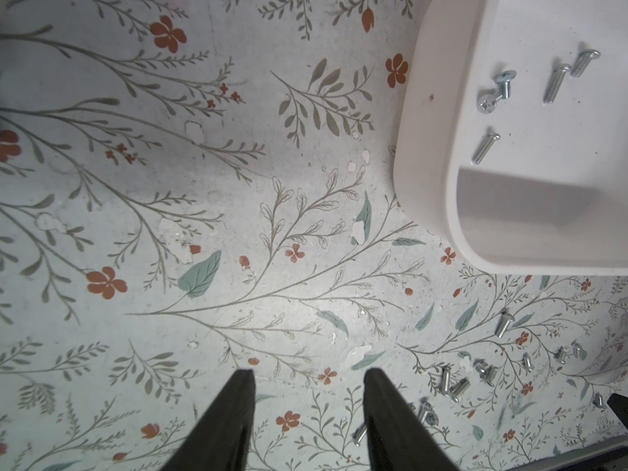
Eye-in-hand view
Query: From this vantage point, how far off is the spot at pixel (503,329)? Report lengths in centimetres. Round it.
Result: 25 cm
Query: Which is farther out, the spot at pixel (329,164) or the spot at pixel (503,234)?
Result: The spot at pixel (503,234)
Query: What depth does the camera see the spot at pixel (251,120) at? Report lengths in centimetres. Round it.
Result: 15 cm
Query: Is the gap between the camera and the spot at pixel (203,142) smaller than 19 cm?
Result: Yes
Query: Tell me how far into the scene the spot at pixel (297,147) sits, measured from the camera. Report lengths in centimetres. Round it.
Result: 16 cm
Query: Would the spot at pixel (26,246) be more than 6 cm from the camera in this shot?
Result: Yes
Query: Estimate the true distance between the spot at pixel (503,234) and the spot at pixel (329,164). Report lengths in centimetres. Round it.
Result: 16 cm
